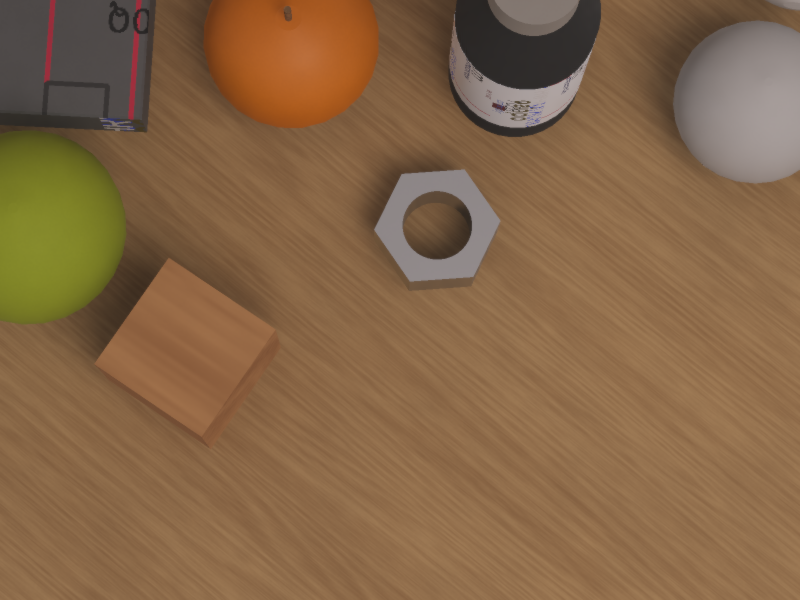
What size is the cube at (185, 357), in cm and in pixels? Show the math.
Physical size ≈ 4.5 cm
Edge pixels: (151, 408), (227, 297)
Size in the image = √((227 − 151)² + (408 − 297)²) = 135 px
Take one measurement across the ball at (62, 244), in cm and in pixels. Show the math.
Physical size ≈ 6.1 cm
Edge pixels: (62, 317), (63, 137)
Size in the image = √((63 − 62)² + (317 − 137)²) = 180 px
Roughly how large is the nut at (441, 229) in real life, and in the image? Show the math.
Physical size ≈ 4.4 cm
Edge pixels: (374, 234), (498, 225)
Size in the image = √((498 − 374)² + (234 − 225)²) = 124 px
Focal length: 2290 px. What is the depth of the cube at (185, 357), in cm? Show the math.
Distance from the camera = focal length × physical size / size in the image = 2290 × 4.5 / 135 = 76.3 cm
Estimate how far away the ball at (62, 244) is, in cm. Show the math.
Distance from the camera = focal length × physical size / size in the image = 2290 × 6.1 / 180 = 77.6 cm
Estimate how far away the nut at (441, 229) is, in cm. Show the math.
Distance from the camera = focal length × physical size / size in the image = 2290 × 4.4 / 124 = 81.3 cm
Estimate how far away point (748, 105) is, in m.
0.775
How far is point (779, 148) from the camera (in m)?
0.780
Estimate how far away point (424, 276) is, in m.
0.799
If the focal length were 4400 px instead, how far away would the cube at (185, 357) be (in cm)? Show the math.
Distance from the camera = focal length × physical size / size in the image = 4400 × 4.5 / 135 = 146.7 cm
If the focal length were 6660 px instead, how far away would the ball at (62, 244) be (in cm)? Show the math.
Distance from the camera = focal length × physical size / size in the image = 6660 × 6.1 / 180 = 225.7 cm
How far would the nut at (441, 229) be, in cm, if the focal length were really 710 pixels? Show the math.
Distance from the camera = focal length × physical size / size in the image = 710 × 4.4 / 124 = 25.2 cm
